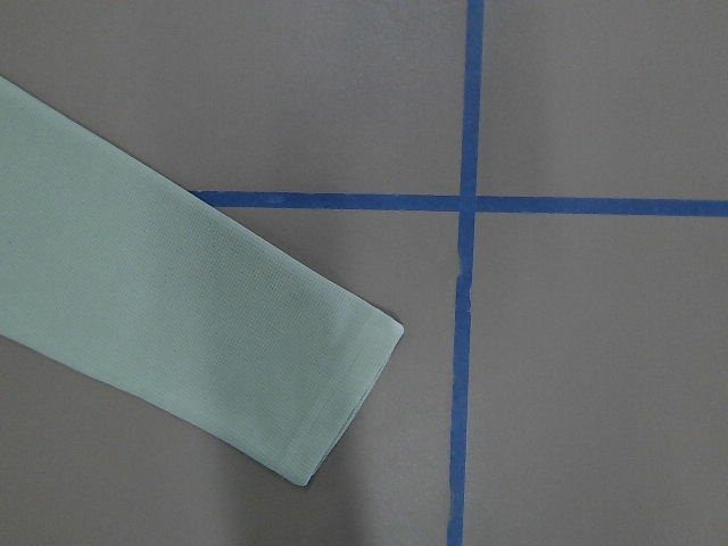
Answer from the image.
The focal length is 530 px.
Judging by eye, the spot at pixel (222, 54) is 33.2 centimeters from the camera.
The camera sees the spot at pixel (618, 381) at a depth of 33.1 centimeters.
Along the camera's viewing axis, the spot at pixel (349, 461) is 34.4 centimeters out.
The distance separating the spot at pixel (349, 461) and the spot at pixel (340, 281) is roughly 11.8 centimeters.
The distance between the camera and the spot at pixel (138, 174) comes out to 33.9 centimeters.
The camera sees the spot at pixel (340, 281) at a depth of 33.6 centimeters.
